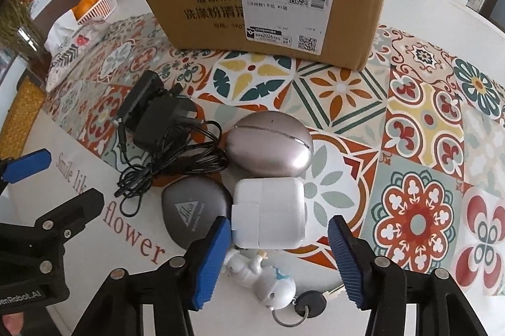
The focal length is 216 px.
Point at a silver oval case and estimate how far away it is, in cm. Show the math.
Location: (271, 144)
Edge pixels: (225, 144), (313, 144)
Size in the image = 313 − 225 = 88 px
True size ≈ 6.1 cm
Distance from the camera = focal length × true size ÷ size in the image = 216 × 6.1 ÷ 88 = 15.0 cm
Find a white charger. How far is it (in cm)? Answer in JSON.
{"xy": [271, 214], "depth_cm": 12.4}
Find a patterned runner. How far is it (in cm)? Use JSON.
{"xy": [432, 142], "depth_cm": 15.8}
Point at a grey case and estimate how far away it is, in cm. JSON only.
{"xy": [195, 210], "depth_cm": 13.0}
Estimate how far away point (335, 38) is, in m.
0.154
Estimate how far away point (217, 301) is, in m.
0.133
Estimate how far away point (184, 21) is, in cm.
17.7
